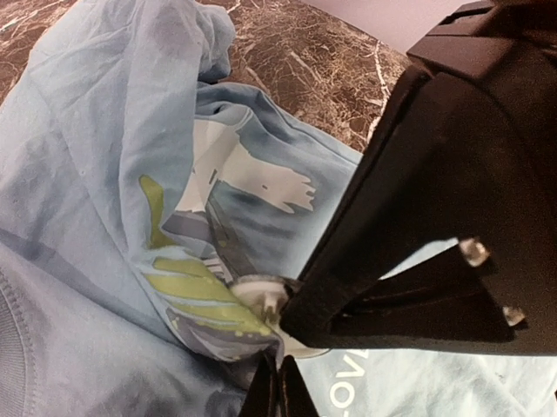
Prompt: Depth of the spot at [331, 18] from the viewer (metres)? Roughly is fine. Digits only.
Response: 0.29

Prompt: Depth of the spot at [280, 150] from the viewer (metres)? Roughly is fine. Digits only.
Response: 0.16

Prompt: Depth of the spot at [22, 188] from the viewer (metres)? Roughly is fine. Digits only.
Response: 0.11

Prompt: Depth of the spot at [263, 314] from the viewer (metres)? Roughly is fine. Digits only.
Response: 0.09

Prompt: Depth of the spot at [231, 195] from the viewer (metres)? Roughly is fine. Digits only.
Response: 0.14

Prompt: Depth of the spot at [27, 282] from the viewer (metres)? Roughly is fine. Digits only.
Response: 0.10

